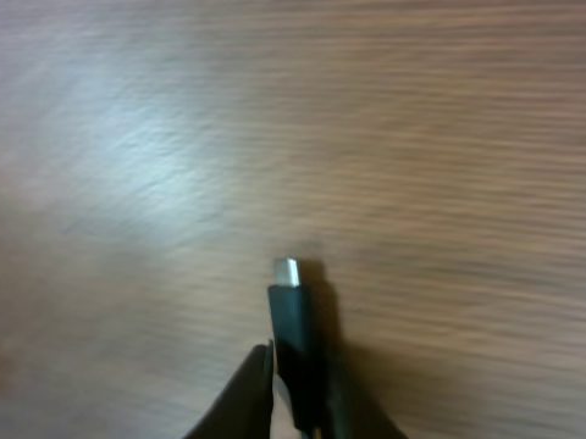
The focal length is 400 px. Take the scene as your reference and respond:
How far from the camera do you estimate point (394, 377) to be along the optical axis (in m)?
0.095

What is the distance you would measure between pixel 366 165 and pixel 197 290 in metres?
0.056

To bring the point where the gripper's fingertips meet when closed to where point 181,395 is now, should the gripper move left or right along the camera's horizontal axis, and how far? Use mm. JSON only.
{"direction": "left", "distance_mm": 32}

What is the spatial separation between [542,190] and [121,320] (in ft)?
0.374

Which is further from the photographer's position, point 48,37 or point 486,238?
point 48,37

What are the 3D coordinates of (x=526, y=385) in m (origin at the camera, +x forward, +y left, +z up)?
(0.088, -0.053, -0.037)

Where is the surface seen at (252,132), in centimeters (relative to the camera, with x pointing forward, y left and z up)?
(10.4, 1.1, 2.3)

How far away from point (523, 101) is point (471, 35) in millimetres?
19

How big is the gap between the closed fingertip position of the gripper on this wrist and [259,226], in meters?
0.035

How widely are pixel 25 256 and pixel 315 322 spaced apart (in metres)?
0.094

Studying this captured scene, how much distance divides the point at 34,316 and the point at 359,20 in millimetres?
127

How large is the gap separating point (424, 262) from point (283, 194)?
0.125 feet

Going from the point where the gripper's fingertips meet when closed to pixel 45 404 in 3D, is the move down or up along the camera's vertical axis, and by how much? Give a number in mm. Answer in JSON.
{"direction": "down", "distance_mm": 22}

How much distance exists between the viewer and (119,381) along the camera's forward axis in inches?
4.52

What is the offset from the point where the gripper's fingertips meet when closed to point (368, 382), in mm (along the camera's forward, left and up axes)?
(2, -17, -5)

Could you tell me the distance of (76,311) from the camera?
0.118 m

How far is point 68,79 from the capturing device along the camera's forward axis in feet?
0.389

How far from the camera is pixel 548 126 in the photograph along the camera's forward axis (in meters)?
0.086

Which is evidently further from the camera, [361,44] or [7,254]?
[7,254]

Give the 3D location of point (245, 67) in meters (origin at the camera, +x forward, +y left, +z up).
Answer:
(0.104, 0.012, 0.040)

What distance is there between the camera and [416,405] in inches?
3.69

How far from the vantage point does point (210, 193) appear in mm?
107

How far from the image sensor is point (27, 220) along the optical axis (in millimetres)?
123

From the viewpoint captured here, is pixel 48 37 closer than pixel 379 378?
No

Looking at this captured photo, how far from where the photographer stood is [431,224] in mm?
93
